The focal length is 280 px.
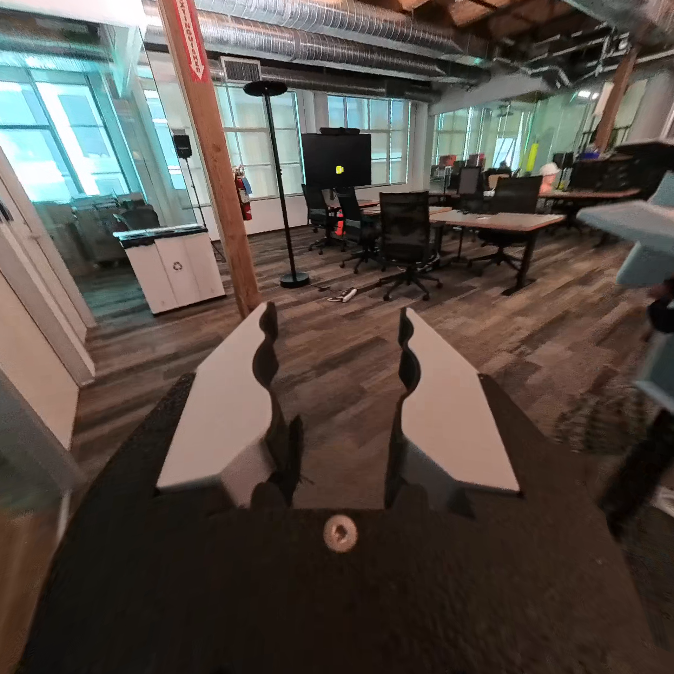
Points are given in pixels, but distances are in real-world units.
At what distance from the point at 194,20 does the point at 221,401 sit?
258.7 cm

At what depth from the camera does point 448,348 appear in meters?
0.103

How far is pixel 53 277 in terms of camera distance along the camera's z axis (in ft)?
7.864

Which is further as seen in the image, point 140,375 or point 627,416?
point 140,375

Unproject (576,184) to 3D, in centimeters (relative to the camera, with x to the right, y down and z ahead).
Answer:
(385.8, -245.4, 456.0)

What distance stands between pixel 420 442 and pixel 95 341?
3359 mm

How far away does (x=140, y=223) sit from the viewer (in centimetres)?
398.3

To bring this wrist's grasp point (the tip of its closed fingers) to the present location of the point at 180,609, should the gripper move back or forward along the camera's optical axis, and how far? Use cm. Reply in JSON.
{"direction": "back", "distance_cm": 11.1}

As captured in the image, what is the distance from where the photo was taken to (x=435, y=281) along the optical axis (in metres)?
3.309

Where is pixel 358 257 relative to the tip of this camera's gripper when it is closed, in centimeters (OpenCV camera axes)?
(30.3, -112.0, 388.4)

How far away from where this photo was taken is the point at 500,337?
2.156 metres

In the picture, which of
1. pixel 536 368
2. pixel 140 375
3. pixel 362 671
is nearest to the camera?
pixel 362 671

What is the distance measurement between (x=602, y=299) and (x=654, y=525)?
229.3 centimetres

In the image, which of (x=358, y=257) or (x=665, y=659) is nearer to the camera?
(x=665, y=659)

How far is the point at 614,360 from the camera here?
5.994ft

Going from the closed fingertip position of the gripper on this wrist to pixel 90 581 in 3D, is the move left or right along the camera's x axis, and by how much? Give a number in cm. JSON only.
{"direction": "left", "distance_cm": 4.1}

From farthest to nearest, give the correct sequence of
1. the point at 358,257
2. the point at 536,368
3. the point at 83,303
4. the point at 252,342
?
the point at 358,257, the point at 83,303, the point at 536,368, the point at 252,342

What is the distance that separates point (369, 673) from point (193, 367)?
2.330 metres

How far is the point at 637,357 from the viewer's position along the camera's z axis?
183.1 cm

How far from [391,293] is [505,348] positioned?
1302 mm

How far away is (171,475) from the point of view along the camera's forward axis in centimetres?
6.2

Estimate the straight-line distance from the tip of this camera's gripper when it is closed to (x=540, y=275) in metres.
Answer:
3.932

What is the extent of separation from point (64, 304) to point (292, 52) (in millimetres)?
4582

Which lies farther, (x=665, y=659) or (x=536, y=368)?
(x=536, y=368)

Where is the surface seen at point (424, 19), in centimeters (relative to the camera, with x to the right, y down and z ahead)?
(138.1, -502.2, 447.7)

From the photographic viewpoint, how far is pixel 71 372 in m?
1.918

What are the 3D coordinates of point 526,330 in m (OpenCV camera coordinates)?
(1.488, -0.051, 2.221)
